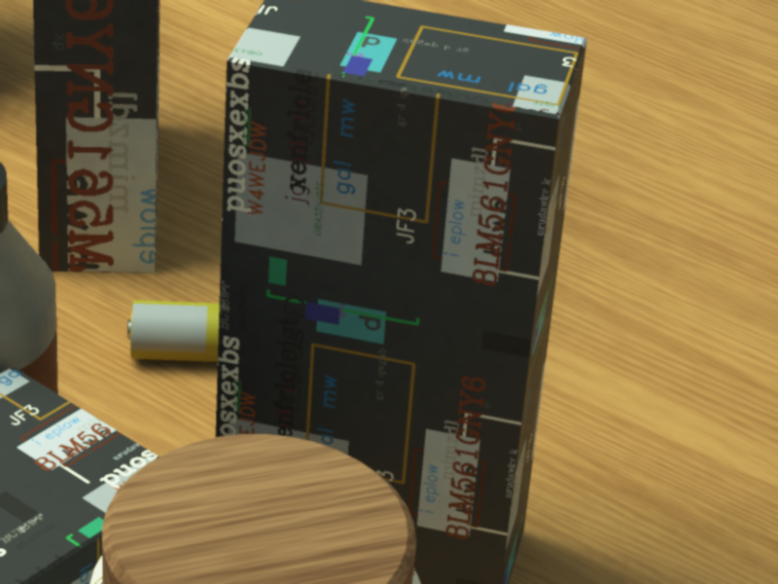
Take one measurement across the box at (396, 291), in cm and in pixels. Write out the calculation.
True size ≈ 8.8 cm
Endpoints: (220, 269), (551, 312)
Size in pixels = sqrt((551 - 220)^2 + (312 - 269)^2) = 334 px
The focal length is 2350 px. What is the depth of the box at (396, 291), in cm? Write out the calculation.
Depth = focal length * true size / size in pixels = 2350 * 8.8 / 334 = 61.9 cm
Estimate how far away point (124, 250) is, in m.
0.768
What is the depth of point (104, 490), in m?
0.569
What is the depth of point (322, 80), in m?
0.563
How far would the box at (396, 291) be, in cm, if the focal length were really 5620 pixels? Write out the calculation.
Depth = focal length * true size / size in pixels = 5620 * 8.8 / 334 = 148.1 cm
